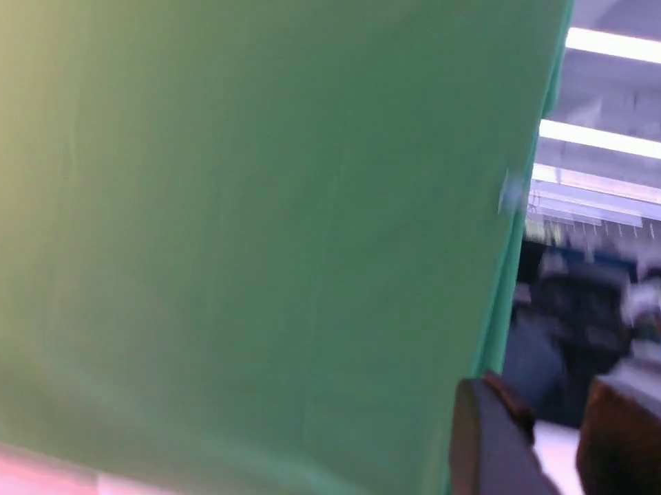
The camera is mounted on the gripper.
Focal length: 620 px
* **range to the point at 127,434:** 74 cm.
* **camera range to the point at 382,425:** 71 cm.
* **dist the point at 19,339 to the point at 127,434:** 17 cm.
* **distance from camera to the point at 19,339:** 73 cm.
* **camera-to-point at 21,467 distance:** 71 cm.
